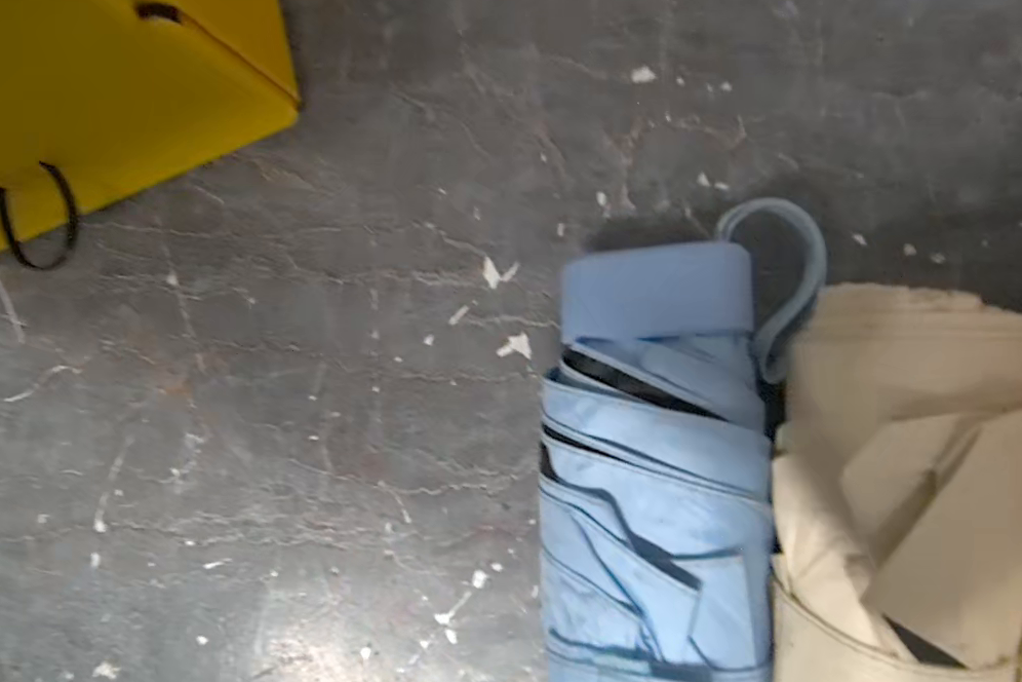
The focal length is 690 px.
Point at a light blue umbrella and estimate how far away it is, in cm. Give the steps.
Position in the image: (654, 416)
Endpoints: (540, 528), (769, 557)
Size in pixels = √((769 − 540)² + (557 − 528)²) = 231 px
True size ≈ 6.0 cm
Distance from the camera = focal length × true size ÷ size in pixels = 690 × 6.0 ÷ 231 = 17.9 cm
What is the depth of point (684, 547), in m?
0.175
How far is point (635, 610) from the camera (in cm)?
17.7
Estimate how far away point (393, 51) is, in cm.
24.5
